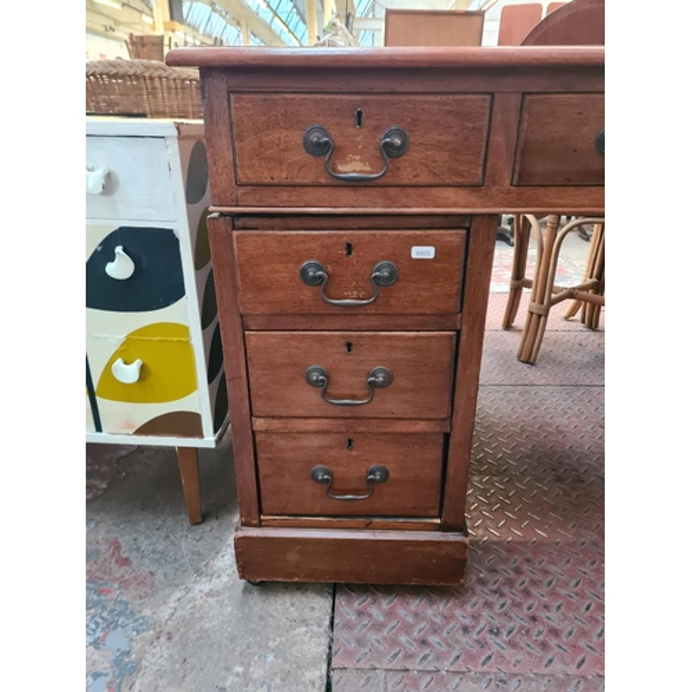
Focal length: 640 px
The segment joining the mahogany pedestal desk at pixel <374, 280> and the painted white cabinet at pixel <150, 288> has a length of 18.1 in.
The segment joining point <147, 368> and the wooden drawer at pixel <360, 139> has a length of 25.2 in.
The segment joining point <274, 356> and point <168, 334> has a length of 11.0 in.
When the wooden drawer at pixel <360, 139> and the painted white cabinet are compared by distance to the camera, the closer is the wooden drawer.
From the viewpoint of this photo, the mahogany pedestal desk is 39.6 in away.
